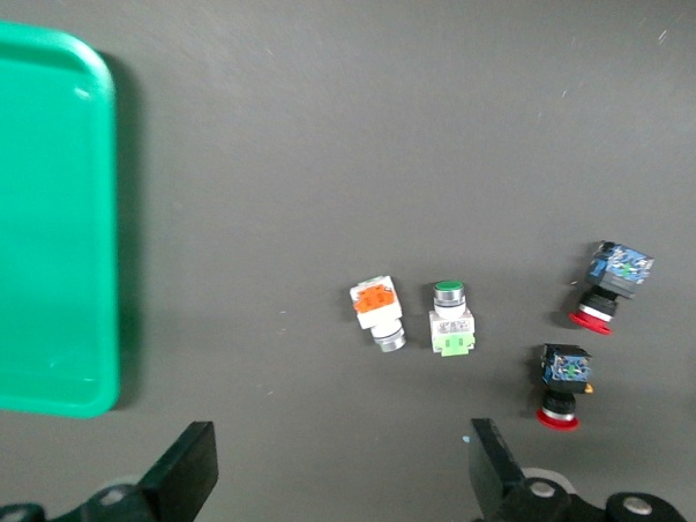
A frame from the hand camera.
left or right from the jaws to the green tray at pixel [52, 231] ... Left.
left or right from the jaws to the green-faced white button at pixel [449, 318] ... Right.
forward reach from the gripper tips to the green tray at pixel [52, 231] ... 24.0 centimeters.
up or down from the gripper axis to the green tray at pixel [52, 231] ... Up.
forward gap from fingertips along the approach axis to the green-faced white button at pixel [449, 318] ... 22.7 centimeters.
